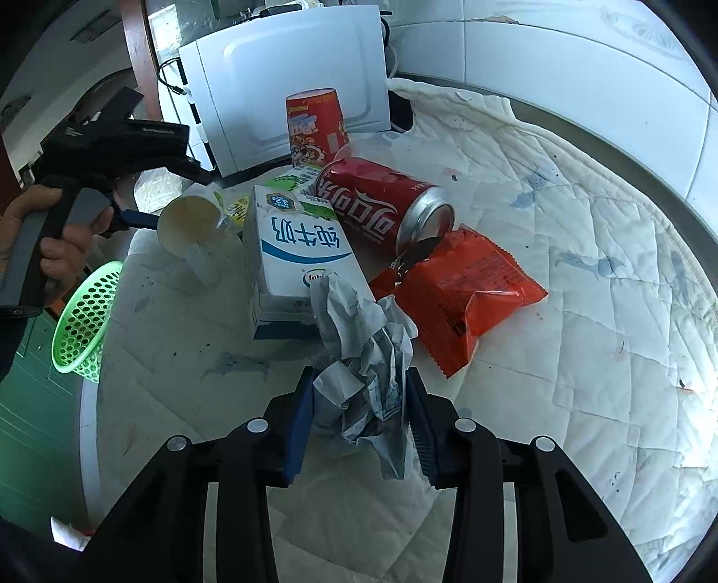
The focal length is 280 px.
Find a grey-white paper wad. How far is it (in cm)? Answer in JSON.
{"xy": [367, 337], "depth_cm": 11.4}
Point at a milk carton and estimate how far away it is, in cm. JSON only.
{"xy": [295, 239], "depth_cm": 16.0}
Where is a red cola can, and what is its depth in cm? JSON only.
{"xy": [395, 209], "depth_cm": 17.3}
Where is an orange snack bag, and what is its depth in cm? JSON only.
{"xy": [470, 284], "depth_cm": 14.8}
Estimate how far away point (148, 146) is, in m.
0.14
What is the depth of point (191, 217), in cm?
22.6
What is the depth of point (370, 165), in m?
0.21
